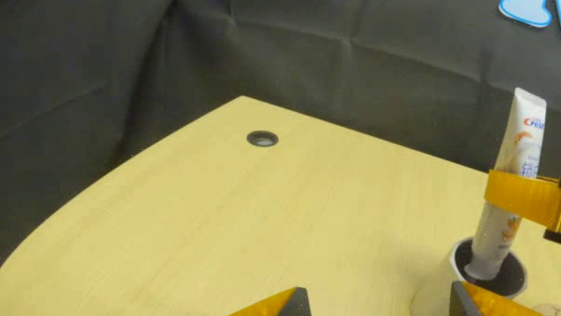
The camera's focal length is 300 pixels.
### The surface at [147, 73] and the desk near [224, 223]: which one is nearer to the camera?
The desk near [224, 223]

### How far away from the viewer does the white cup near [441, 293] sit? No need to be exact.
21 centimetres

### What is the depth value of the toothpaste near [525, 139]? No need to be exact.
15 centimetres

